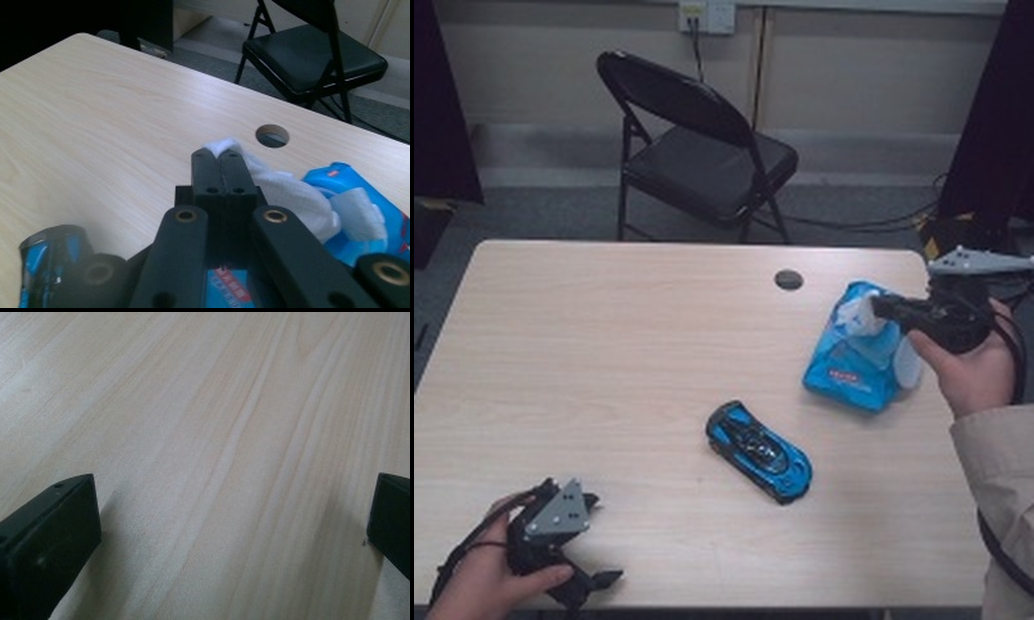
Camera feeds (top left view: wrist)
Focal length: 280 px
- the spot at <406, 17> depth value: 56.5 inches
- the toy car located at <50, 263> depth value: 10.5 inches
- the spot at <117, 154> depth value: 15.7 inches
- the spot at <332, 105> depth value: 58.2 inches
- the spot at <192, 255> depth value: 2.3 inches
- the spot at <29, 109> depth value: 18.7 inches
